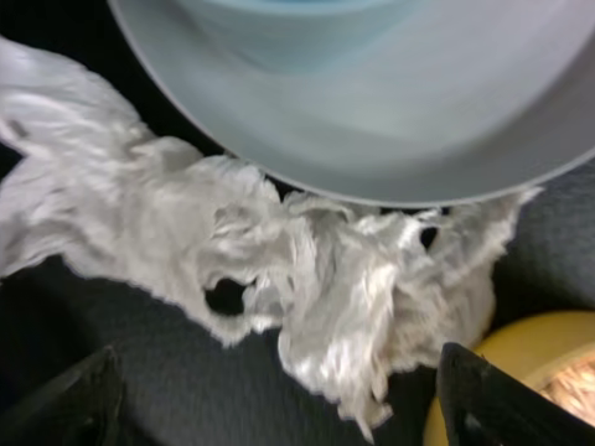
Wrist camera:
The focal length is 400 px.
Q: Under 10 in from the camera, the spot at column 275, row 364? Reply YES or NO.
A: YES
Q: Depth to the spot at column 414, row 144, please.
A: 5.3 in
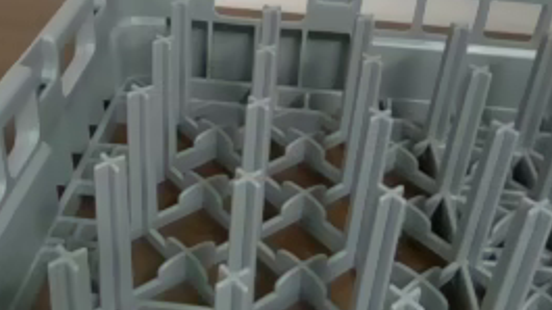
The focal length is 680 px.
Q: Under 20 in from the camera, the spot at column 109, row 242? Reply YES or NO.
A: YES
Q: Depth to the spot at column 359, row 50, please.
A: 16.4 in
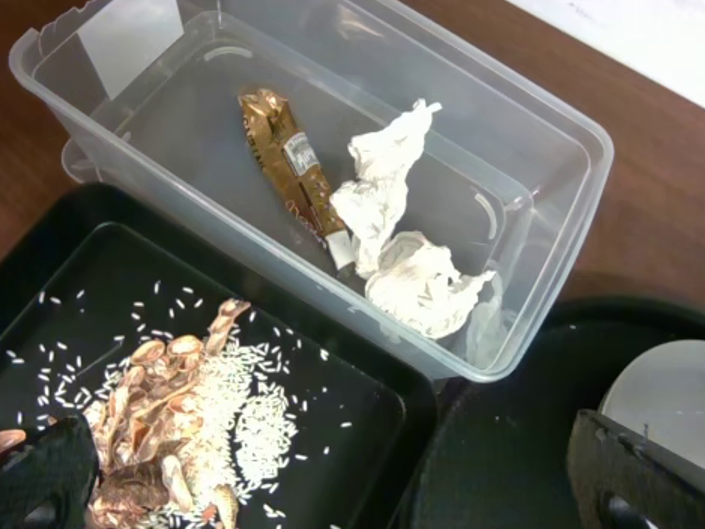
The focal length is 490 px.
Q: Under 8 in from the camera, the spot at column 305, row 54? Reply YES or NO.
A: NO
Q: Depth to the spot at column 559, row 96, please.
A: 18.0 in
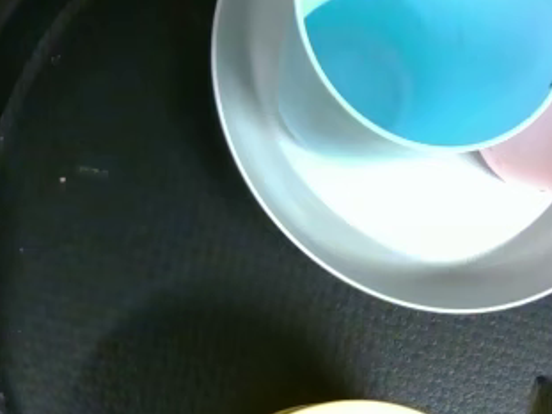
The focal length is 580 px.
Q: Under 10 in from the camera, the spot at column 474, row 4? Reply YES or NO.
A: YES
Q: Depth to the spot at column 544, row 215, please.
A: 9.5 in
